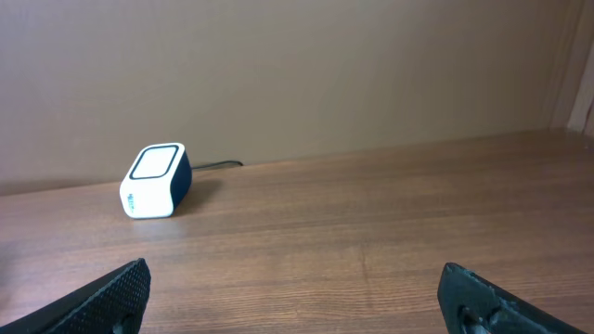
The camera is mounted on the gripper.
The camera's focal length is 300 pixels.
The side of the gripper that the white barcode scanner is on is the left.
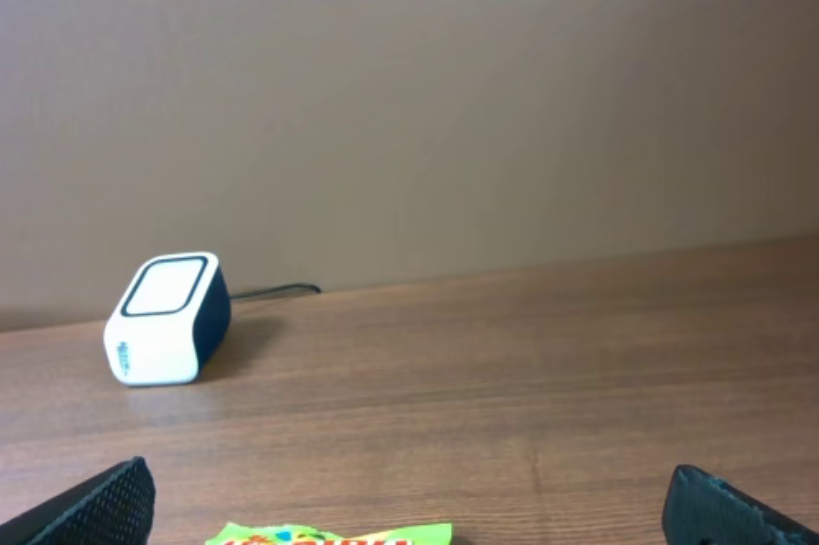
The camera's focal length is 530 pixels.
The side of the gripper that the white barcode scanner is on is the left.
